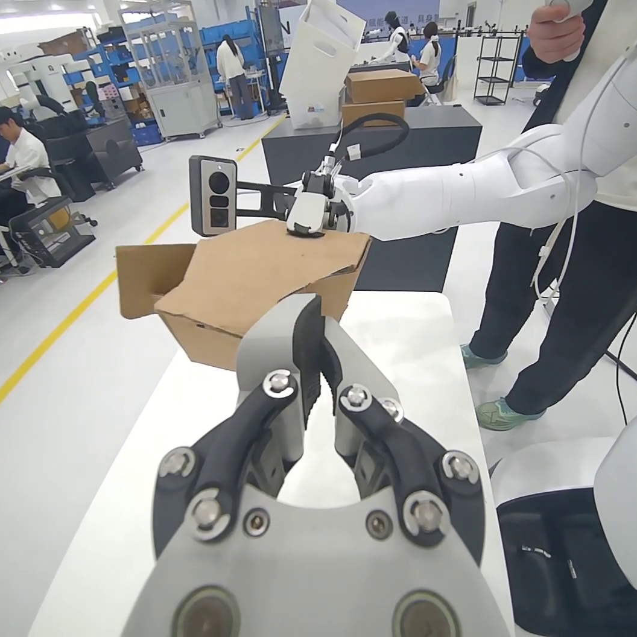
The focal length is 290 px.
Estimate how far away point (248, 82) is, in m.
5.223
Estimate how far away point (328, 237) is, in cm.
17.6
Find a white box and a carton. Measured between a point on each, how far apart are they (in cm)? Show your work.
White box: pixel (329, 36), depth ≈ 84.4 cm
Carton: pixel (390, 85), depth ≈ 90.3 cm
Offset across the image ≈ 23.3 cm
Depth offset = 90.3 - 84.4 = 5.9 cm
Distance = √(offset across the image² + depth offset²) = √(23.3² + 5.9²) = 24.0 cm
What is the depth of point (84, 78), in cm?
334.4
